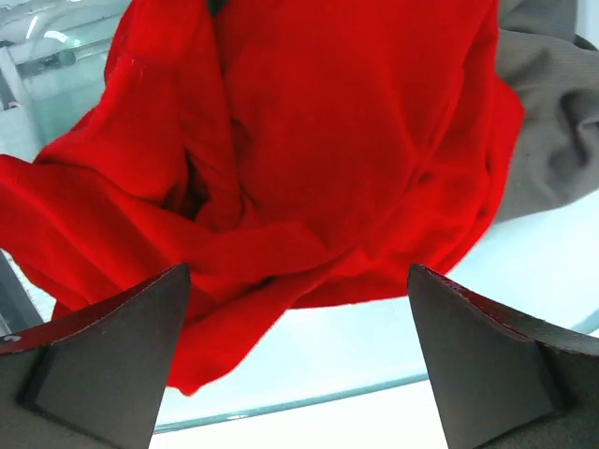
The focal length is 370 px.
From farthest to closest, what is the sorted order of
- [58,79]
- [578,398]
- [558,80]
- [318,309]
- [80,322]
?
1. [318,309]
2. [58,79]
3. [558,80]
4. [80,322]
5. [578,398]

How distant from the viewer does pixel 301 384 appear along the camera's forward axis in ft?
0.929

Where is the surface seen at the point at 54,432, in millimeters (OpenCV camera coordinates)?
(-49, 40, 71)

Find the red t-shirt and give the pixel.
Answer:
(328,139)

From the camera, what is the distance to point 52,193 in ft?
0.511

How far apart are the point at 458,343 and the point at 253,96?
129 millimetres

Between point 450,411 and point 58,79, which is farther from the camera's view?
point 58,79

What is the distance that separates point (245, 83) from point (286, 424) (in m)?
0.256

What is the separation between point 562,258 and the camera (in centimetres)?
27.8

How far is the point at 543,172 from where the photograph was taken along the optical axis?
0.660ft

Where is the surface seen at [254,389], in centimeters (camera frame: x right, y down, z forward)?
(-3.7, 12.2, 28.0)

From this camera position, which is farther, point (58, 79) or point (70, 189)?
point (58, 79)

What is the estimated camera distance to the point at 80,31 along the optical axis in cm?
20.2

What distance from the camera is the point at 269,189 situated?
176 mm

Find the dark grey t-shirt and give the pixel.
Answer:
[552, 122]

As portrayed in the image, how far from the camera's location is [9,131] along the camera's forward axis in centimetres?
21.1

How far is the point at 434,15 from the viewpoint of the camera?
6.19 inches

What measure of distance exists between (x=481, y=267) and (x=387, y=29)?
189 millimetres

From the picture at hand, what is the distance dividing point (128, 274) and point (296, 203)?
84mm
